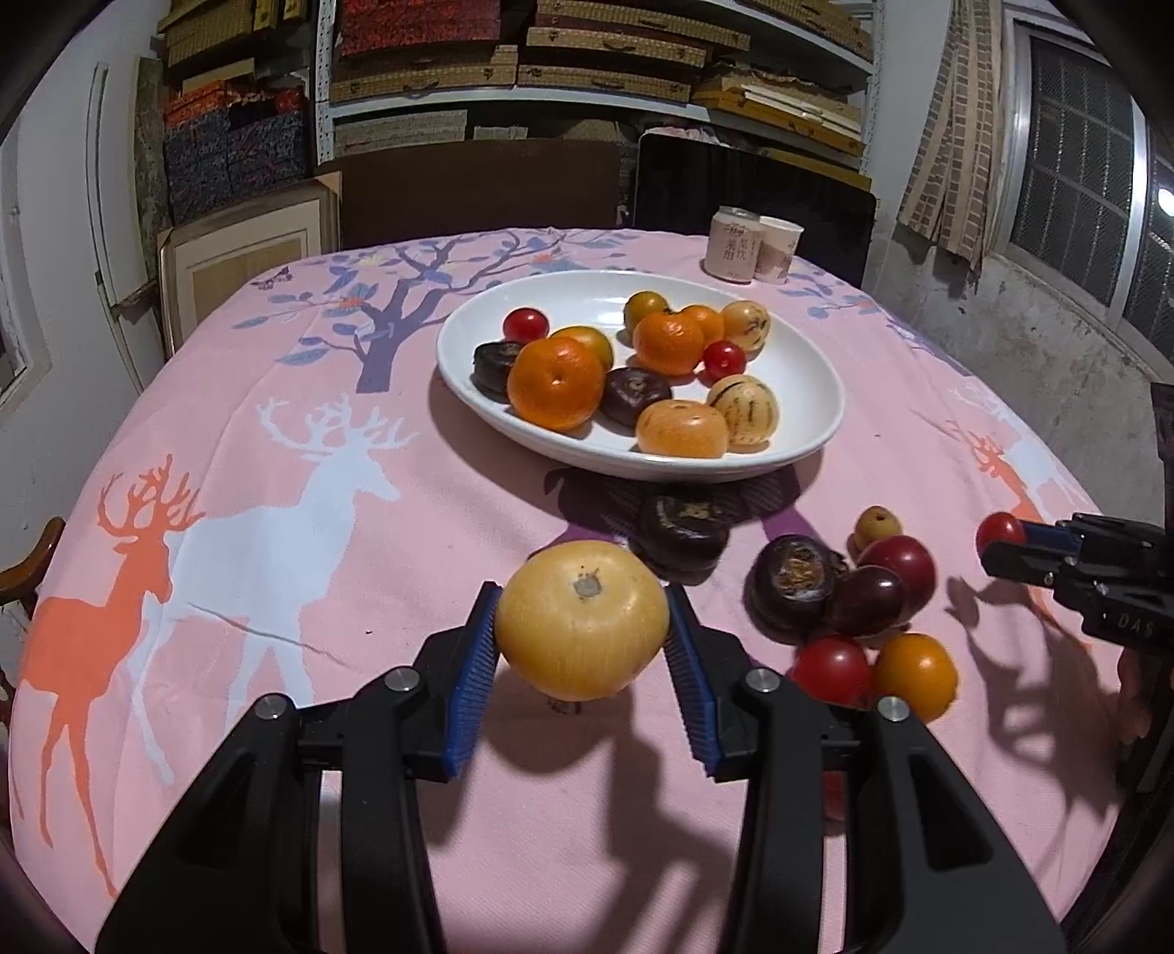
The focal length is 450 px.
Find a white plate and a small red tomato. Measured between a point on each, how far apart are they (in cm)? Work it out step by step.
White plate: at (805, 382), depth ≈ 27.4 cm
Small red tomato: at (523, 326), depth ≈ 28.1 cm
Difference across the image ≈ 19.3 cm
Depth difference = 28.1 - 27.4 = 0.7 cm
Straight-line distance = √(difference across the image² + depth difference²) = √(19.3² + 0.7²) = 19.3 cm
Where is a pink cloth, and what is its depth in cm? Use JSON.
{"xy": [320, 551], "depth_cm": 16.8}
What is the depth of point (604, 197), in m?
1.166
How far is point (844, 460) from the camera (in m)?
0.249
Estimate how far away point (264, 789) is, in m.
0.044
